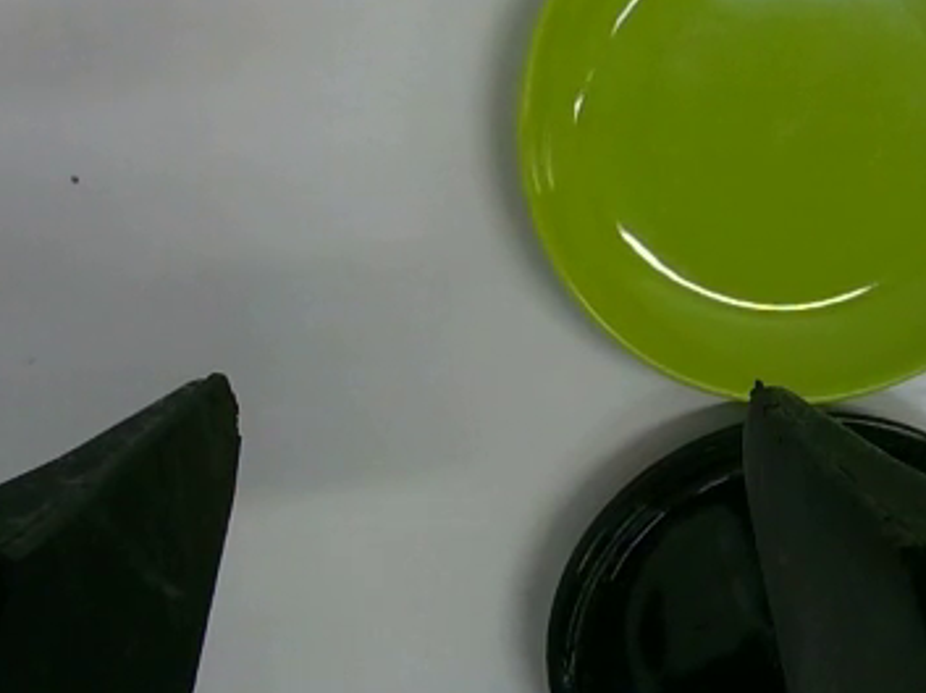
* **fingertip approach distance the green plate at <809, 90> (centimetres):** 13.1
* **the green plate at <809, 90> side-to-side offset relative to the gripper (centimetres):** right: 7.8
* **lateral correction for the black plate at <664, 647>:** right
